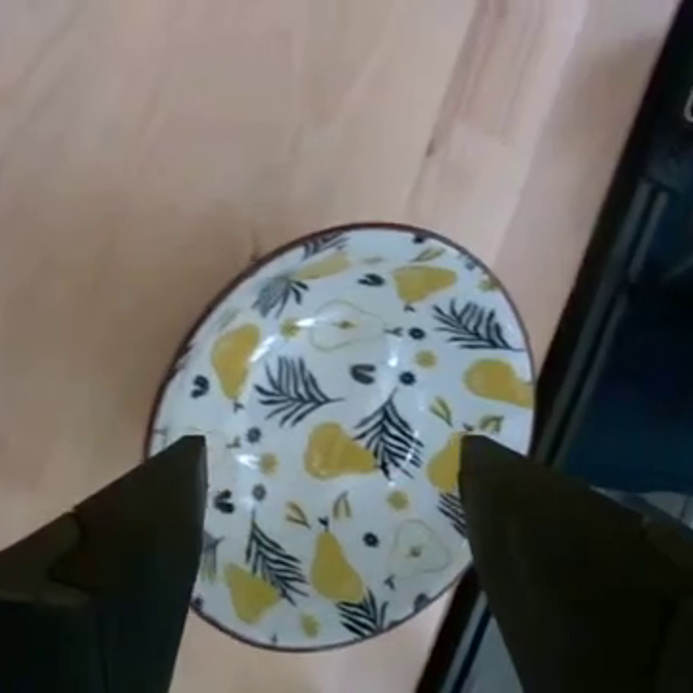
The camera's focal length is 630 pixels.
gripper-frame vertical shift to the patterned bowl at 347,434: 42 mm down
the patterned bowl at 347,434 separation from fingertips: 103 mm
